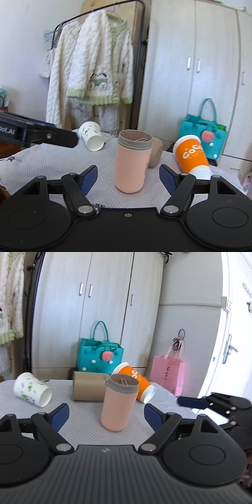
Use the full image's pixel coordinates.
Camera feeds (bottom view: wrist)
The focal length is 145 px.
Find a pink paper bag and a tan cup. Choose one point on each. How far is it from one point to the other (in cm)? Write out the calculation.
Pink paper bag: pixel (167, 374), depth ≈ 104.5 cm
Tan cup: pixel (90, 388), depth ≈ 35.7 cm
Gap in the image plane ≈ 52.1 cm
Depth gap = 104.5 - 35.7 = 68.8 cm
Total distance = √(gap in the image plane² + depth gap²) = √(52.1² + 68.8²) = 86.3 cm
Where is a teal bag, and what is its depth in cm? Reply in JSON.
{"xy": [100, 357], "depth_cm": 93.7}
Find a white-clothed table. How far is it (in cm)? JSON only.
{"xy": [12, 395], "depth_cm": 32.8}
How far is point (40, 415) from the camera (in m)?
0.097
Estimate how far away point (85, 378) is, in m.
0.362
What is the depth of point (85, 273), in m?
0.859
